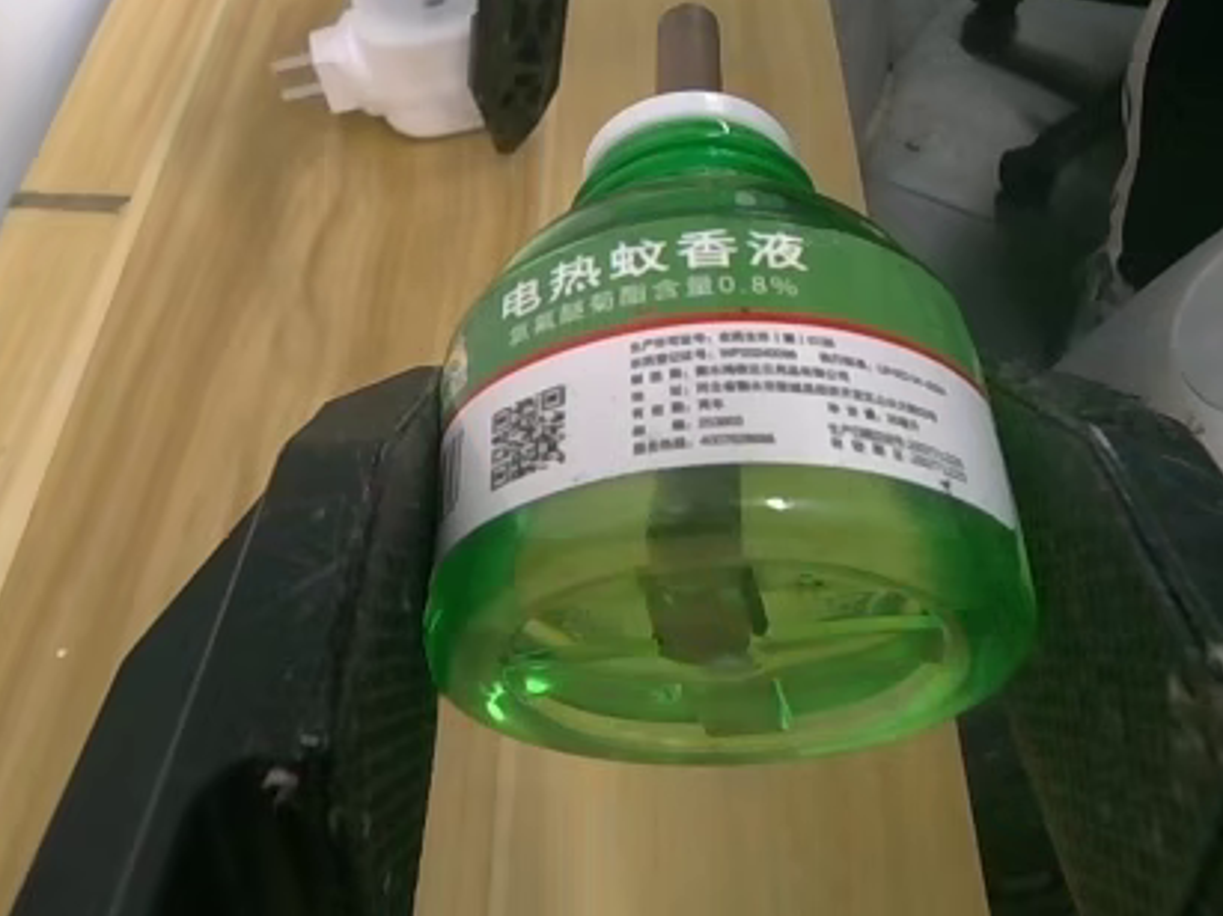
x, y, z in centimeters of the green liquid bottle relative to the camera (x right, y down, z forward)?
[0.7, 1.3, 6.7]
